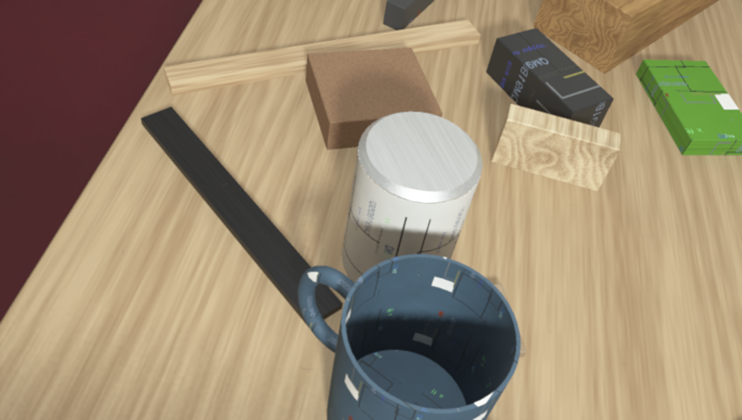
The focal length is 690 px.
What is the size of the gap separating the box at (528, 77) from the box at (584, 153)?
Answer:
0.8 inches
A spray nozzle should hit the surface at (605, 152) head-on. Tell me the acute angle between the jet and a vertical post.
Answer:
90 deg
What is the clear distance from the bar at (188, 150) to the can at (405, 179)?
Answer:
0.7 inches
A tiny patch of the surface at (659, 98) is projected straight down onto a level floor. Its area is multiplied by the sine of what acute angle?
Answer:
0 deg
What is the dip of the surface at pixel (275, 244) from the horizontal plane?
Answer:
0 deg
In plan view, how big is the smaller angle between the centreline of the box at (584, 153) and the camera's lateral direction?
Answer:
15 deg
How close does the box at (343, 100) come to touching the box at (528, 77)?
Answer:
3.0 inches
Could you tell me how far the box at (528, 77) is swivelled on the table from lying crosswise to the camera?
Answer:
60 deg
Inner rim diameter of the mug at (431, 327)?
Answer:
3.3 inches
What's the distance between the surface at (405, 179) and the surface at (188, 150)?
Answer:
8.2 inches
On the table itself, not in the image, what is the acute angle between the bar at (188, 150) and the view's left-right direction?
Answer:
51 deg
